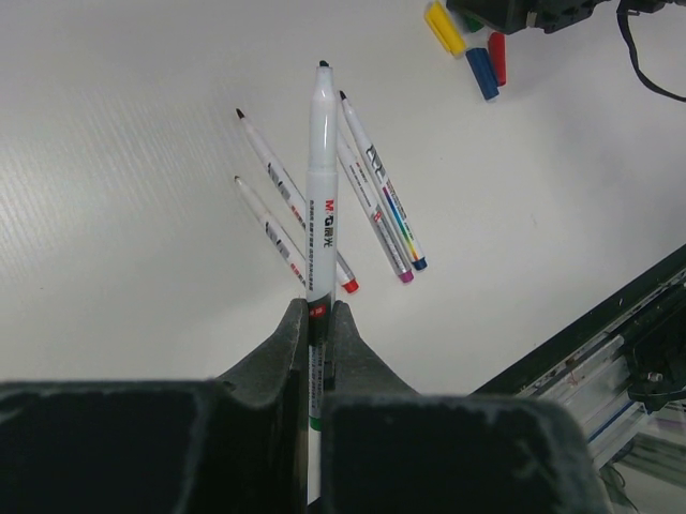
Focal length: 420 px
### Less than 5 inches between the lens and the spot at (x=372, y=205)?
Nope

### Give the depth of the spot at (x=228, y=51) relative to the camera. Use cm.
About 25.8 centimeters

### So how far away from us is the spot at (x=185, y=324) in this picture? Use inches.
About 9.4 inches

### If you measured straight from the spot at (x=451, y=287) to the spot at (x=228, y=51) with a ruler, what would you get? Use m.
About 0.221 meters

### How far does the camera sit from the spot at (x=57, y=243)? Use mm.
About 216 millimeters

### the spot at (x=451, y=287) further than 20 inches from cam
Nope

